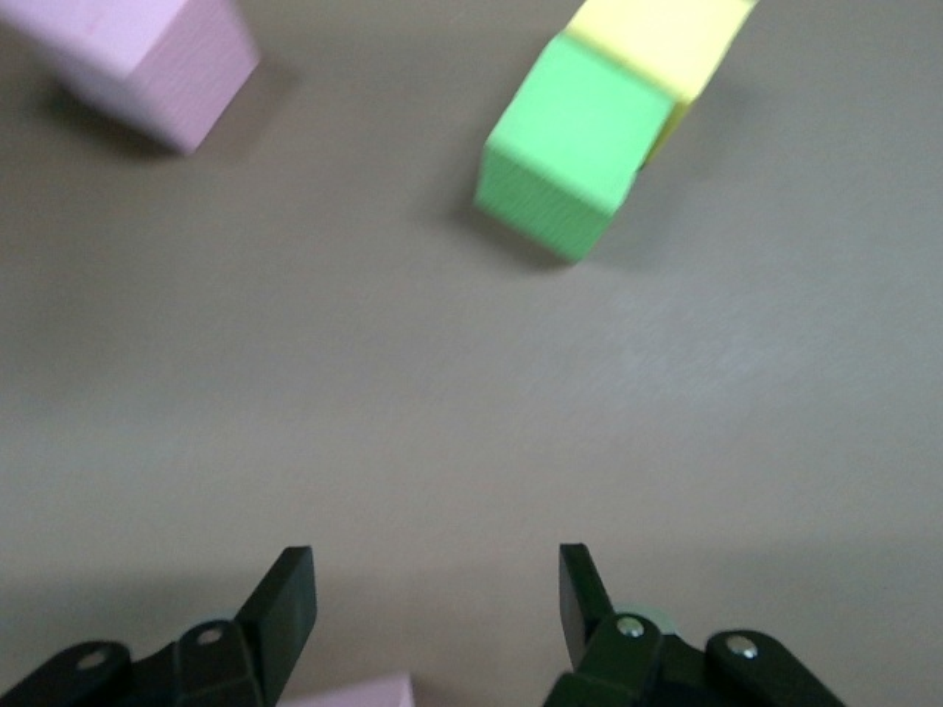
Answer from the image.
Prompt: Which side of centre, left or right, is the only one the yellow foam cube at (672,43) is present in?
Response: right

Prompt: If you ran np.flipud on the photo, which side would the yellow foam cube at (672,43) appear on, right or left?
Response: right

Prompt: Would the pink block at (162,65) get closer to the centre if the camera's view shifted right?
Response: no

Prompt: If the pink block at (162,65) tows the green block at (570,140) behind it, which way is the pair heading in the image, left or right?
Response: left

